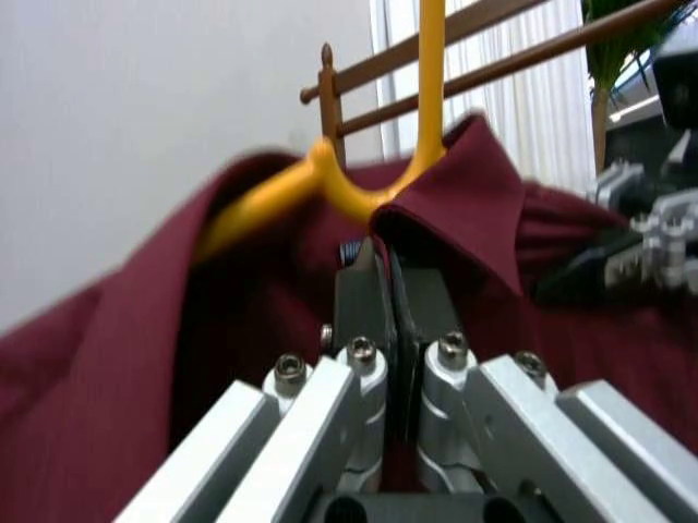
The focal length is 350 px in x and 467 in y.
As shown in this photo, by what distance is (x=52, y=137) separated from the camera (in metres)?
0.487

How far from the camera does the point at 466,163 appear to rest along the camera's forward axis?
14.7 cm

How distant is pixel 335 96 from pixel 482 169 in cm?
68.8

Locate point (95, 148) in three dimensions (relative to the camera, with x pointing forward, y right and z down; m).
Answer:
(0.525, -0.374, -0.130)

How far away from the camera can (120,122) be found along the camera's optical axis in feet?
1.823

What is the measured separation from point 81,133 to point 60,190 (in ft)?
0.238

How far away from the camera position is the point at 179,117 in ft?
2.075

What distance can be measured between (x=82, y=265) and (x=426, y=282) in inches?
21.63

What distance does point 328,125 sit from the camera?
79.5 centimetres

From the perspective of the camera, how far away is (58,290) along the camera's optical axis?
0.473 metres

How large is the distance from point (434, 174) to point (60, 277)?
54.1 cm

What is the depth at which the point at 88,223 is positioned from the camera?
50.8cm

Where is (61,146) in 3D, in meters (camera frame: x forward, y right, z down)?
(0.493, -0.399, -0.125)

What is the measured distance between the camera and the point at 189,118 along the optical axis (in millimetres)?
647

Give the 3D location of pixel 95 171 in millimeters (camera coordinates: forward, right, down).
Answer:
(521, -372, -104)

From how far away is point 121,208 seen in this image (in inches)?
21.37
